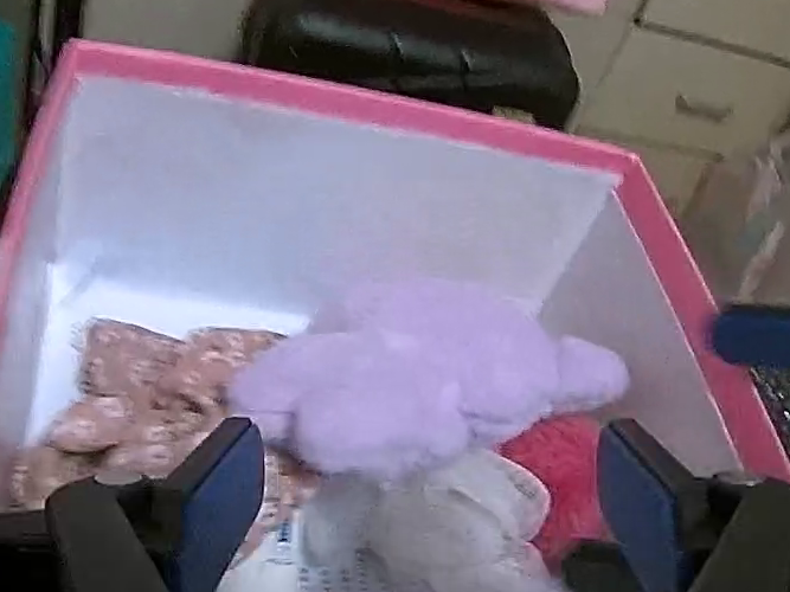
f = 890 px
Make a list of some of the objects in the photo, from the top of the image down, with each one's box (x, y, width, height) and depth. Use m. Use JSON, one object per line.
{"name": "purple plush toy", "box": [230, 279, 398, 203], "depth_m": 0.232}
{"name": "red plush toy", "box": [499, 416, 111, 156], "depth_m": 0.279}

